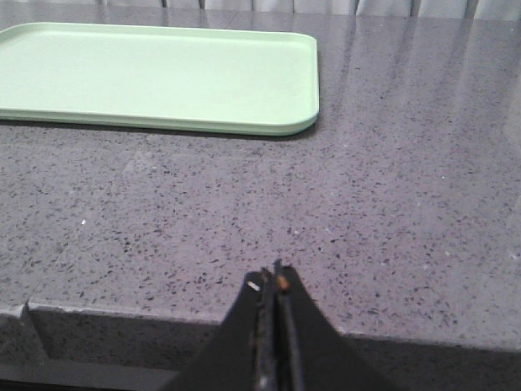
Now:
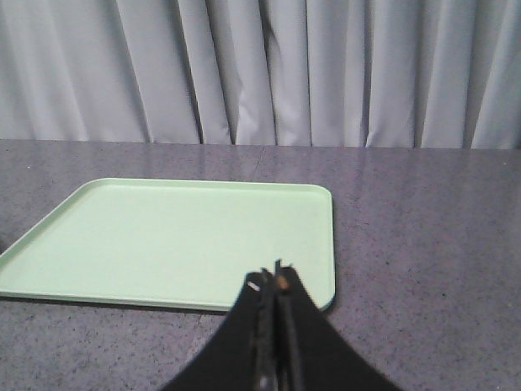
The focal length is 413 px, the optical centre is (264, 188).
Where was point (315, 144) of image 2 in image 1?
[298, 11]
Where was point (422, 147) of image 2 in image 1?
[420, 16]
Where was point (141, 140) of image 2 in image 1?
[93, 2]
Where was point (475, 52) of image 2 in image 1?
out of view
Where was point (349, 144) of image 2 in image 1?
[337, 12]
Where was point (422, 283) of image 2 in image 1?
[424, 113]
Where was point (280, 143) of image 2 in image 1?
[258, 9]
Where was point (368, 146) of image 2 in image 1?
[358, 14]
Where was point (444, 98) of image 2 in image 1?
out of view
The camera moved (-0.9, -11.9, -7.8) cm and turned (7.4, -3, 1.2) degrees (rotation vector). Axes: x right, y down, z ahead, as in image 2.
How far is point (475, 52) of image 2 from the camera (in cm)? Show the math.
Same point in image 1: out of view, so can't triangulate
Depth by eye ~ 71.7 cm
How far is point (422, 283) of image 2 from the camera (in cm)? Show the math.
Same point in image 1: (424, 113)
Lens distortion: small
With the camera's turn undone = (424, 113) rotated by (-7.4, 3, -1.2) degrees = (446, 163)
Shift in y = 163 - 283 = -120 px
Pixels from centre = 163 - 188 = -25 px
Depth = (focal length * move down - pixels from centre * move ahead) / shift = (413 * (-11.9) - (-25) * (-7.8)) / (-120) = (-4914.7 - 195) / (-120) = -5109.7 / (-120) = 42.6 cm
